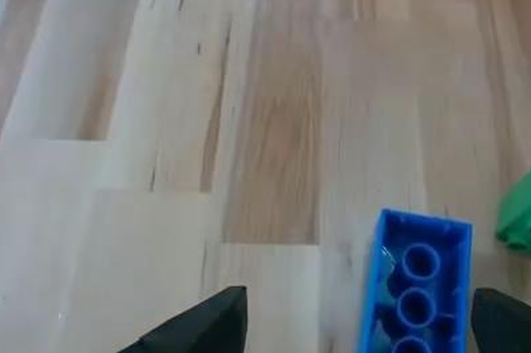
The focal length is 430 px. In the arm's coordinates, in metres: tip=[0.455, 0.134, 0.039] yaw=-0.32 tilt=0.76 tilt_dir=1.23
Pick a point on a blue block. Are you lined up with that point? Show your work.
Blue block: at (411, 352)
Going straight down, the gripper lands at: (358, 332)
Error right in the image ≈ 0.017 m
Error up in the image ≈ -0.006 m
Image right, in the arm's axes = (cos(yaw), sin(yaw)) = (cos(-0.32), sin(-0.32)) = (0.949, -0.315)
Image up, in the arm's axes = (-sin(yaw), cos(yaw)) = (0.315, 0.949)
Move = error right × image right + error up × image up = 0.017 × (0.949, -0.315) + (-0.006) × (0.315, 0.949) = (0.014, -0.011) m
Goal = tip + move = (0.455, 0.134) + (0.014, -0.011) = (0.469, 0.123) m
Length of the move = √(0.014² + (-0.011)²) = 0.018 m
Lined up (within 0.02 m)? 0.018 < 0.02, so yes
